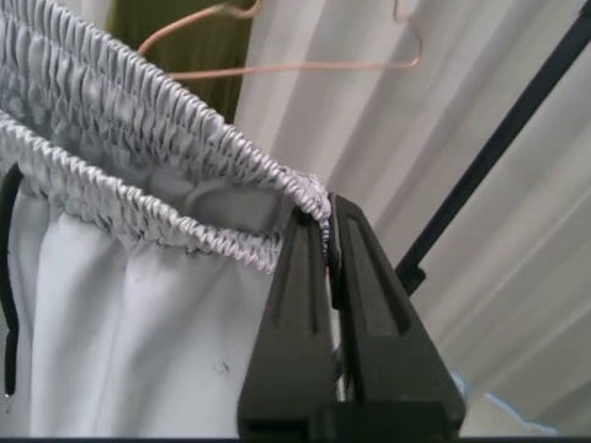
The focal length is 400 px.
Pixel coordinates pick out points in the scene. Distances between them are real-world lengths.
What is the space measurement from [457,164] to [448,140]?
68 millimetres

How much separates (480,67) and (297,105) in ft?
1.478

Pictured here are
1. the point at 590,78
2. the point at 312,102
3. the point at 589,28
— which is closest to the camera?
the point at 589,28

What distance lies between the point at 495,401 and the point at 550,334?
38.3 cm

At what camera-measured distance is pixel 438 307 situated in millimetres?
1278

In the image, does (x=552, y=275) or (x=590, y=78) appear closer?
(x=590, y=78)

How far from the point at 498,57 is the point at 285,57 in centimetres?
50.6

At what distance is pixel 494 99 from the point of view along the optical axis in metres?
0.944

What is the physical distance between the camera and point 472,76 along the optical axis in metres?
0.915

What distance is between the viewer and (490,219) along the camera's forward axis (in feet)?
3.581

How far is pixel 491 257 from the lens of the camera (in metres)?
1.139

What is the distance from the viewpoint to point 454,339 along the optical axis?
4.190ft

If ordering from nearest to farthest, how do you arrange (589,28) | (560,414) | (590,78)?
(589,28)
(590,78)
(560,414)

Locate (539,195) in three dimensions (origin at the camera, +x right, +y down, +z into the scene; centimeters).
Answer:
(62.0, -6.7, 102.0)

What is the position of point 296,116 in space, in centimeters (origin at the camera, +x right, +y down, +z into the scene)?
(0.1, -28.8, 109.9)

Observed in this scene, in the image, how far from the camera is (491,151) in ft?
1.380

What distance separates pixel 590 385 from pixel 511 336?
298 mm

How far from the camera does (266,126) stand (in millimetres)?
1154

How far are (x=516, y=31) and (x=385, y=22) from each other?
27.8 cm

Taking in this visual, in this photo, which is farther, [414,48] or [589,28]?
[414,48]

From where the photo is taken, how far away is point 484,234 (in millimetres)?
1117

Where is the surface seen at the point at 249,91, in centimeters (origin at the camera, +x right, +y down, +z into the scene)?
(-13.1, -36.9, 113.6)

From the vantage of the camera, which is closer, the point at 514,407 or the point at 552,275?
the point at 552,275
